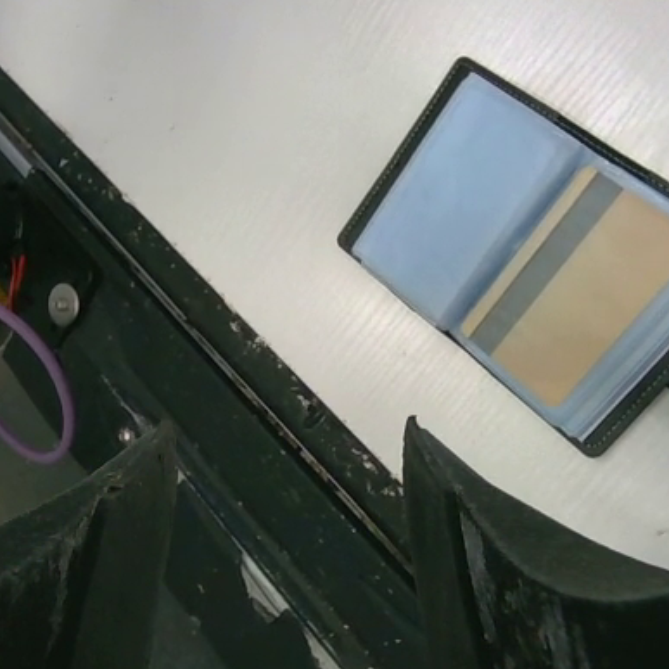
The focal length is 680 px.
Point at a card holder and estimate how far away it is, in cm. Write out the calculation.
Pixel: (450, 220)
Opposite edges: (496, 377), (633, 161)
Size in the image = sqrt((633 - 496)^2 + (377 - 161)^2) = 256 px
Physical size: about 10.3 cm
Distance from the camera = focal length * physical size / size in the image = 680 * 10.3 / 256 = 27.4 cm
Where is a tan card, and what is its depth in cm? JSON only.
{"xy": [595, 310], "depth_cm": 27.1}
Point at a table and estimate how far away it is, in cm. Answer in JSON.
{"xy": [279, 75], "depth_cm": 36.2}
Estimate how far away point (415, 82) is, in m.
0.320
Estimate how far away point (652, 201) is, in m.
0.260
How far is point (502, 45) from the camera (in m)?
0.298
